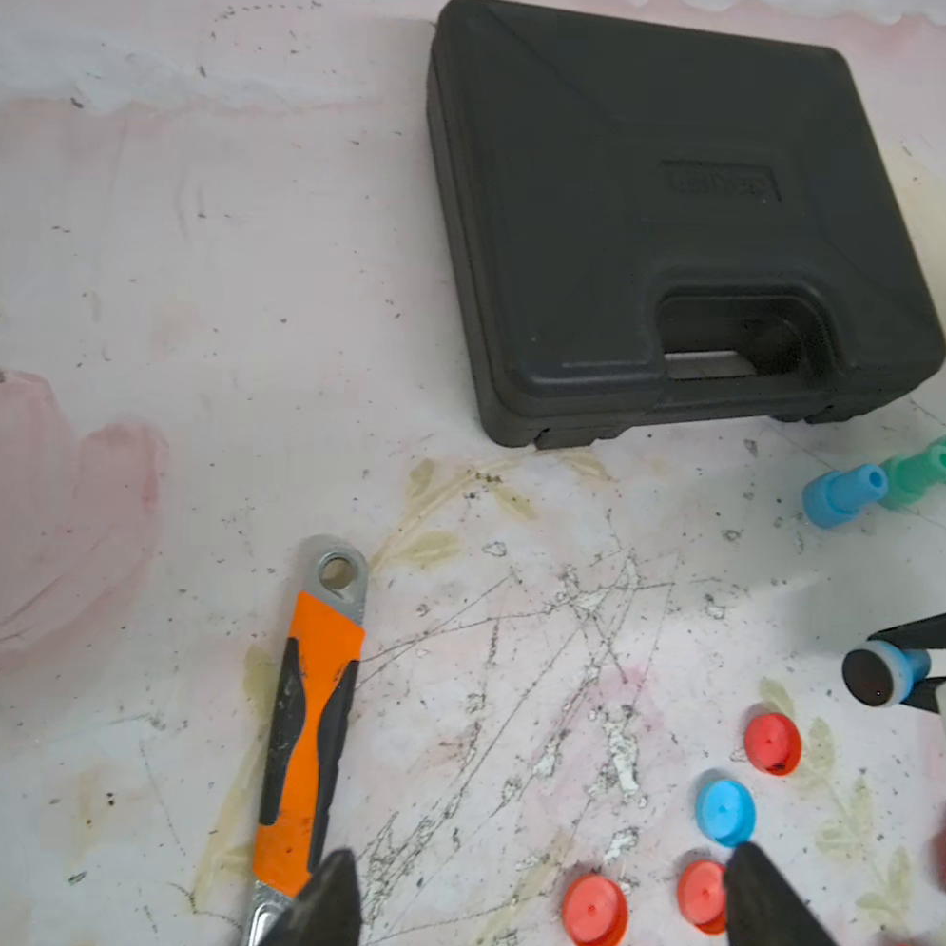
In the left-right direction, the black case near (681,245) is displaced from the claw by 6.0 cm right.
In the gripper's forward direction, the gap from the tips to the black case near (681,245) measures 23.9 cm.
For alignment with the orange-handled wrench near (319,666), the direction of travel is left.
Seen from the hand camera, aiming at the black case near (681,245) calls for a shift up.
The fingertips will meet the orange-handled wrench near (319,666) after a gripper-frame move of 8.5 cm left, 6.7 cm down and 13.1 cm forward.
